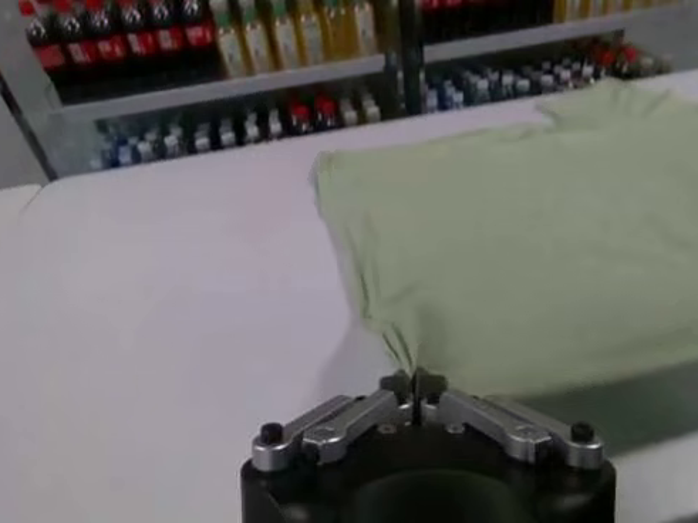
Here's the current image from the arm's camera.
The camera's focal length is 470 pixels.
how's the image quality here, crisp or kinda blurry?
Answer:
kinda blurry and soft
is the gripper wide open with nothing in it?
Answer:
no, it's closed on some fabric
whether the point at (x=509, y=199) is farther from the viewer than the point at (x=484, y=80)
Reply YES or NO.
Answer:
NO
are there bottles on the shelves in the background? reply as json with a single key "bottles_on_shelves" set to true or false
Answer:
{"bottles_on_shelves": true}
The point at (x=671, y=87) closer than the shirt at (x=567, y=242)? Reply YES or NO.
Answer:
NO
